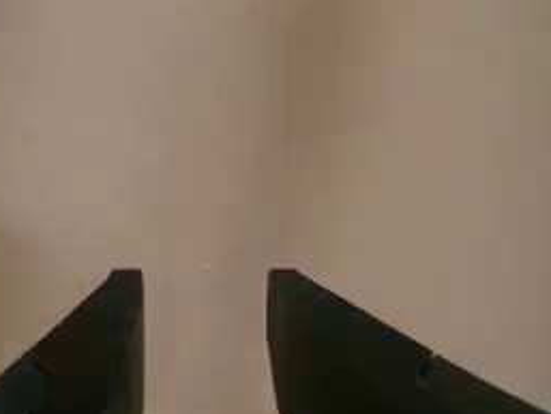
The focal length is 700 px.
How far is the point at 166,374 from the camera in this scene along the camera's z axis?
20.6 centimetres

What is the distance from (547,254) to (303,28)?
0.407 ft

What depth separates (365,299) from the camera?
240mm

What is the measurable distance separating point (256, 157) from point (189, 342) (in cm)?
6.2

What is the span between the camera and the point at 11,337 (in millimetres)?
187

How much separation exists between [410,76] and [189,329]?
12.0 centimetres

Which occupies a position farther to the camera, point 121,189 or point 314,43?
point 314,43

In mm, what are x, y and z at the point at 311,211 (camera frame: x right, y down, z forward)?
(11, 1, 234)

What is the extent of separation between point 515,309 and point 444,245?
0.121ft

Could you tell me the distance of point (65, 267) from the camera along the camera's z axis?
0.641ft

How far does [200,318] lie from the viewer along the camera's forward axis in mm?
213

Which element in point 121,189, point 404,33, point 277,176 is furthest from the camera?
point 404,33

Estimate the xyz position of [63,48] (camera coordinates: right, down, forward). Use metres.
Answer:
(-0.064, -0.048, 0.201)

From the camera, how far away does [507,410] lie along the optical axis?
0.07 meters

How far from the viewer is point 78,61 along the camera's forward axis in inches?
7.98

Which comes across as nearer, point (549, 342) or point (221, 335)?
point (221, 335)

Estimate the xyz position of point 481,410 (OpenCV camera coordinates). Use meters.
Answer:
(0.018, 0.019, 0.068)

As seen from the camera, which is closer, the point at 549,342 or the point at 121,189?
the point at 121,189

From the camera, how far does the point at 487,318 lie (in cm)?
26.2

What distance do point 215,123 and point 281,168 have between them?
2.7 centimetres

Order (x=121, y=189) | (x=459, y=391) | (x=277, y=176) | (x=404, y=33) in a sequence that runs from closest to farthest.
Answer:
(x=459, y=391)
(x=121, y=189)
(x=277, y=176)
(x=404, y=33)

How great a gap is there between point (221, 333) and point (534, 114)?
5.92 inches

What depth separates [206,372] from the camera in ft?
0.70
